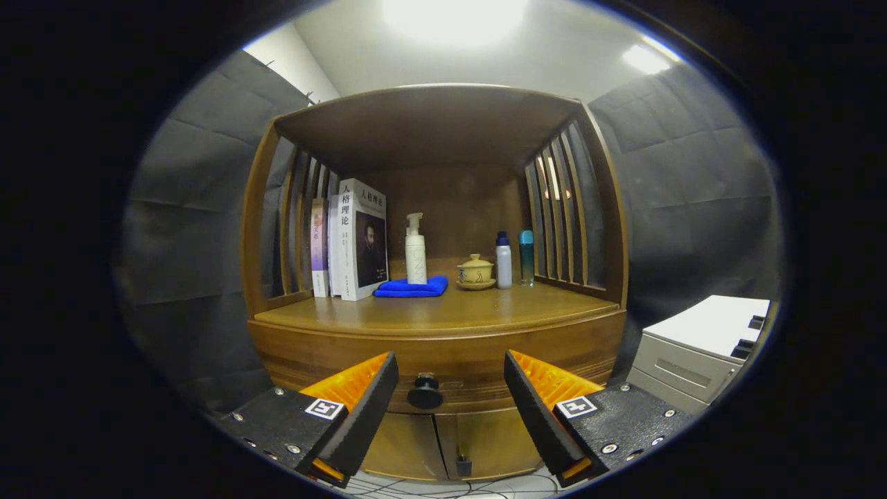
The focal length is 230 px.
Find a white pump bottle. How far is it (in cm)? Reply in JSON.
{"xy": [415, 249], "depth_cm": 49.0}
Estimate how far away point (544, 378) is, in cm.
10.1
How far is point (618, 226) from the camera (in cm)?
25.3
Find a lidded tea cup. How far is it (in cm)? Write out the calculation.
Pixel: (476, 272)
Endpoints: (458, 276), (492, 269)
Size in the image = sqrt((492 - 458)^2 + (276 - 269)^2) = 35 px
Physical size: about 7.2 cm
Distance = focal length * physical size / size in the image = 230 * 7.2 / 35 = 47.3 cm
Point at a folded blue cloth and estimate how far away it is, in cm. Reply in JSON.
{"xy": [410, 287], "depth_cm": 43.7}
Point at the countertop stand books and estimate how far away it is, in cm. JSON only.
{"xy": [356, 240], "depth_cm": 41.0}
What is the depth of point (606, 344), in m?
0.237
